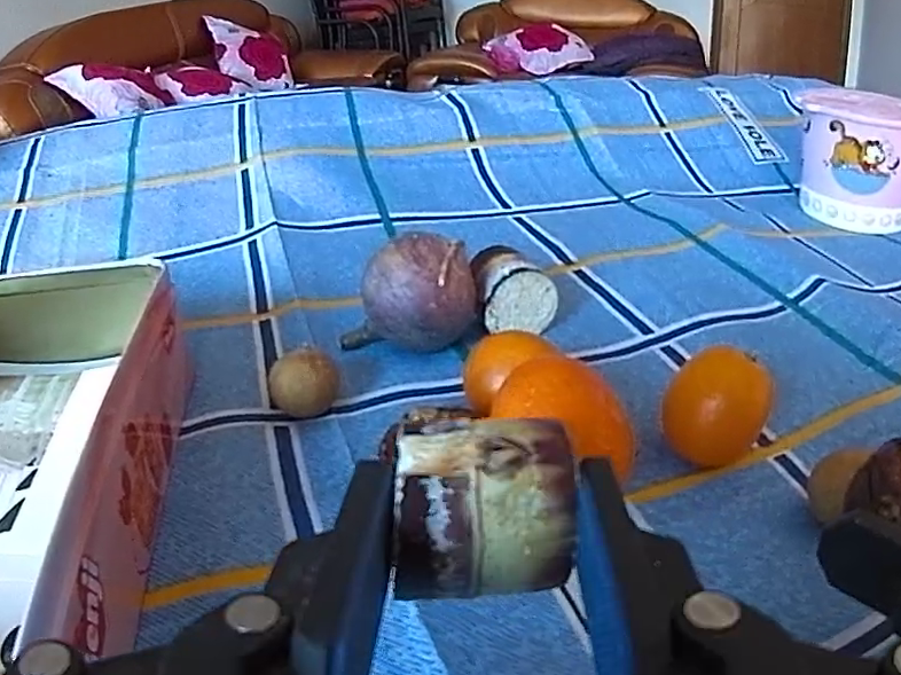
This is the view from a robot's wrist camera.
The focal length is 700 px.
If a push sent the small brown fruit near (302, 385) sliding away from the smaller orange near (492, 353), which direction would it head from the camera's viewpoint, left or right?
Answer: left
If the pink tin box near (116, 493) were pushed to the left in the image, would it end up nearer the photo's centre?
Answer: no
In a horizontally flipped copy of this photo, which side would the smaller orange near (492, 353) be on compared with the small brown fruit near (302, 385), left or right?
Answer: left
